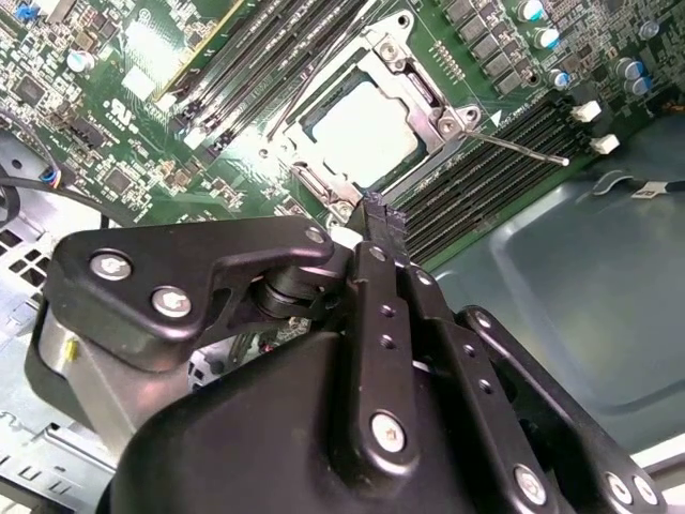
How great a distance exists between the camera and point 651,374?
134mm

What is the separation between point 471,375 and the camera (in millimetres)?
84

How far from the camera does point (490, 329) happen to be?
11.4 centimetres

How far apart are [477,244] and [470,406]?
18.3 centimetres

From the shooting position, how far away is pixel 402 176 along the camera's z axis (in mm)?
227

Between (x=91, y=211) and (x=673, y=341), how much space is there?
0.973 ft

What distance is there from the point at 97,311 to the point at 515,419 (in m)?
0.07

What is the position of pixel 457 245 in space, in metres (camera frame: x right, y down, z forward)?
(0.069, -0.005, 0.250)

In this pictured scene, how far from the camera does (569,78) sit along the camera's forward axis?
0.665 feet

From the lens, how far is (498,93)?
0.680 ft

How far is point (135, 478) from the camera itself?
50mm

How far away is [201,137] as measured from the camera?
0.21m

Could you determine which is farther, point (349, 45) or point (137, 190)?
point (137, 190)

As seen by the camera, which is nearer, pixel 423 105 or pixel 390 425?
pixel 390 425

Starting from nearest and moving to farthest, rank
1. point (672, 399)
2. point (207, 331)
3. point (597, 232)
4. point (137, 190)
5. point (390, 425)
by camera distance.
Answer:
point (390, 425) → point (207, 331) → point (672, 399) → point (597, 232) → point (137, 190)

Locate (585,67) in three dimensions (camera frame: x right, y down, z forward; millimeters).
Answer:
(117, -89, 201)

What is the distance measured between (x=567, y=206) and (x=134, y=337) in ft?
0.73
